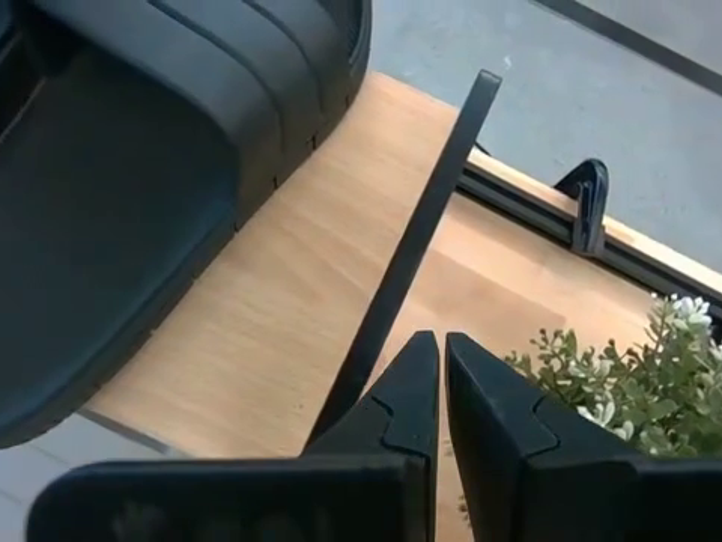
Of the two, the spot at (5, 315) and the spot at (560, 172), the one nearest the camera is the spot at (5, 315).
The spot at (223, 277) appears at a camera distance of 22cm.
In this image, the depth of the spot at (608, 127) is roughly 139cm.
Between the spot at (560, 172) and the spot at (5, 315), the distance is 137cm.
